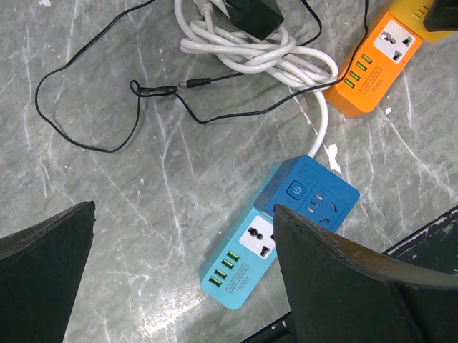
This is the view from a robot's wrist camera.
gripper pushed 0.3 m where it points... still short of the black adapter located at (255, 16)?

No.

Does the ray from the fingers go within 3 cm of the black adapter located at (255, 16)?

No.

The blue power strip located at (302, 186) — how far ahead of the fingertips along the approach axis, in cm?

Roughly 7.1 cm ahead of the tips.

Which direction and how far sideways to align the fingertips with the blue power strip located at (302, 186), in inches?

Around 3.6 in right.

